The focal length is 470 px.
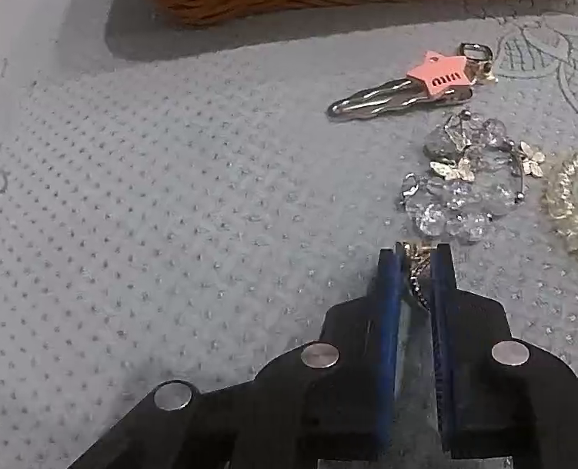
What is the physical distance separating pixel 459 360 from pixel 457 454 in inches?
0.72

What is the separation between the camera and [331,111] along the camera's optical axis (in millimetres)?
167

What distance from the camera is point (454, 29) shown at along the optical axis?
0.623 ft

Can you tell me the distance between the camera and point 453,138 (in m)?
0.151

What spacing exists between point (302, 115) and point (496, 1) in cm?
13.1

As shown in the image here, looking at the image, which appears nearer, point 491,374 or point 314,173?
point 491,374

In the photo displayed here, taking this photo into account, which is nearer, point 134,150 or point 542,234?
point 542,234

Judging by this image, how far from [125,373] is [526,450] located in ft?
0.331

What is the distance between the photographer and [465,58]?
6.29 inches

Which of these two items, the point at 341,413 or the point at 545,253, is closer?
the point at 341,413

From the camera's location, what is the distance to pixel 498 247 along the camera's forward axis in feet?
0.428

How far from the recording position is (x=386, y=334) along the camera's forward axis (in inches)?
3.60

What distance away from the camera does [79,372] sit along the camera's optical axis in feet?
0.406

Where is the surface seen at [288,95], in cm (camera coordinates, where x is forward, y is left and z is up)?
(17.4, 0.1, 5.2)

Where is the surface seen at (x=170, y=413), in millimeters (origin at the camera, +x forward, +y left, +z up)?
(77, 22, -31)

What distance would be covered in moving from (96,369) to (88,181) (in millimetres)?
69

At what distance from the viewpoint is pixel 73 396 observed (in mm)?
120

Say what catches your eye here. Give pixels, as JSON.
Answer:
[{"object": "clear crystal bracelet", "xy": [464, 189]}]
